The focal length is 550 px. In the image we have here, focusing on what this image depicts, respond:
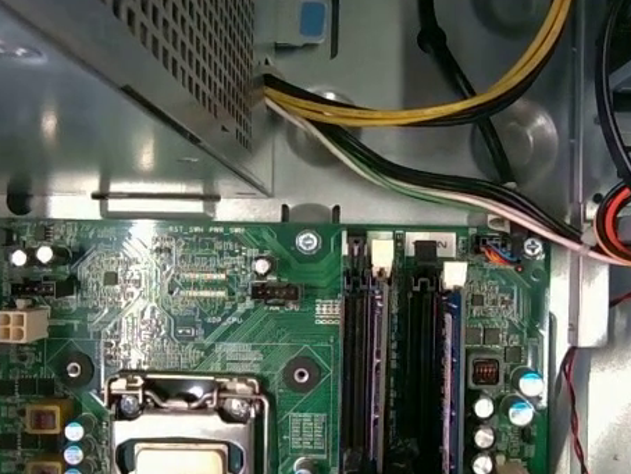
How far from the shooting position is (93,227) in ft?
0.605

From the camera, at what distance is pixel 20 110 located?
78 millimetres

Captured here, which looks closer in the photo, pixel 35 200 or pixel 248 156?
pixel 248 156

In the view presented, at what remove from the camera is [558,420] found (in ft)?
0.585

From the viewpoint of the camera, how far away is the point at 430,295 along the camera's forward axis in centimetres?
16.4

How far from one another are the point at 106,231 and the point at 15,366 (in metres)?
0.054

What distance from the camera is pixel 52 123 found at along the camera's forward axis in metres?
0.085

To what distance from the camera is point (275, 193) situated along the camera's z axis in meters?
0.190

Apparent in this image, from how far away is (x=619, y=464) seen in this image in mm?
184

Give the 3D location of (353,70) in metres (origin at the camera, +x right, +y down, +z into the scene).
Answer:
(0.013, -0.057, 0.191)

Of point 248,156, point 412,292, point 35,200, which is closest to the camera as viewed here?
point 248,156

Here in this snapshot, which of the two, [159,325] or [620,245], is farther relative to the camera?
[159,325]

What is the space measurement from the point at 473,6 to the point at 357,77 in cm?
4.7

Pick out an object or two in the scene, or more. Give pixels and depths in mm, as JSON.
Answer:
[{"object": "motherboard", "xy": [178, 292], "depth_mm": 182}, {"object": "metal power supply box", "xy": [52, 68], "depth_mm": 59}]

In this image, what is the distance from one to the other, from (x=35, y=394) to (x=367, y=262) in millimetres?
118

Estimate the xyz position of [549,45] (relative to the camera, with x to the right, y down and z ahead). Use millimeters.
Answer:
(59, -48, 137)

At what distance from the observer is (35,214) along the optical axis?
191 mm

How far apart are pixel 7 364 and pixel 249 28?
0.134 meters
